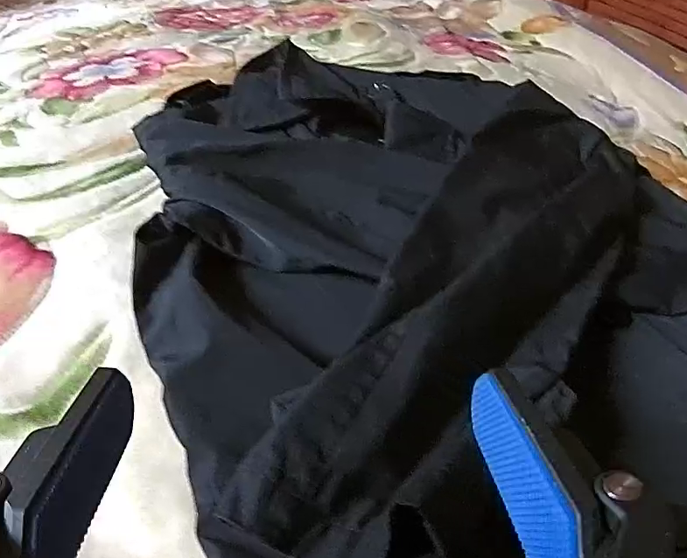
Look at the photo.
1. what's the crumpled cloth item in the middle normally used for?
wearing on the upper body
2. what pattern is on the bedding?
colourful floral print
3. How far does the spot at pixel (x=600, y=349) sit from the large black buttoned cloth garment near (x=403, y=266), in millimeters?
About 116 mm.
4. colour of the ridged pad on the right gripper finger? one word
blue
